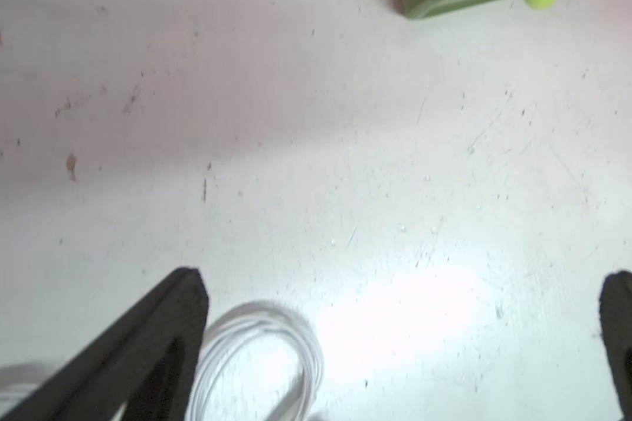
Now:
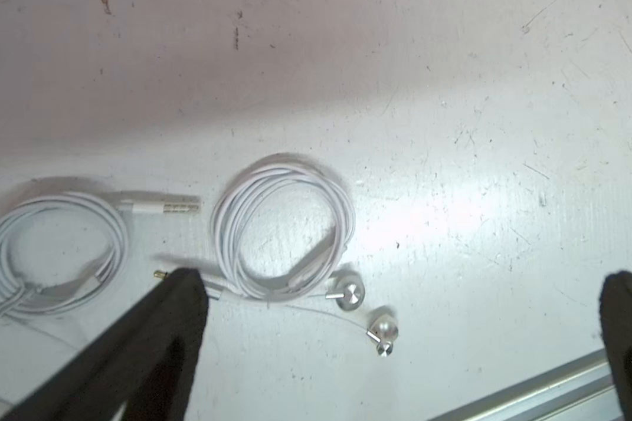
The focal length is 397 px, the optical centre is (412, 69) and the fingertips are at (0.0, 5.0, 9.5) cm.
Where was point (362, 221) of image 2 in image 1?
[330, 363]
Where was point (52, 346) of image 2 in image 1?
out of view
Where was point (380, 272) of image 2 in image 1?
[350, 417]
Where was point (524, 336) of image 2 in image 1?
out of view
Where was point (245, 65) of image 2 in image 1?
[213, 216]
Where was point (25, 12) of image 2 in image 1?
out of view
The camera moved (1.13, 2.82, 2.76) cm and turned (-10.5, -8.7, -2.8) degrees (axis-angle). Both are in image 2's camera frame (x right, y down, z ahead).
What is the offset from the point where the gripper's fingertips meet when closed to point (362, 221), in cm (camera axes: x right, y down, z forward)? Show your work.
In image 1: (330, 363)
Lens distortion: small, but non-square pixels can throw off triangulation
Depth ≈ 21.3 cm
Right of the camera ≈ -2.7 cm
Down from the camera ≈ 7.7 cm
Offset = (right, down, depth) - fingertips = (-2.7, 7.7, 21.3) - (0.0, 5.0, 9.5) = (-2.7, 2.7, 11.8) cm
Between the fingers? no
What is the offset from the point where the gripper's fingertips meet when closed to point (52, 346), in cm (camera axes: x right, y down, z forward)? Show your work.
In image 1: out of view, so can't triangulate
Depth ≈ 17.2 cm
Right of the camera ≈ -15.6 cm
Down from the camera ≈ 11.3 cm
Offset = (right, down, depth) - fingertips = (-15.6, 11.3, 17.2) - (0.0, 5.0, 9.5) = (-15.6, 6.3, 7.7) cm
Between the fingers? no
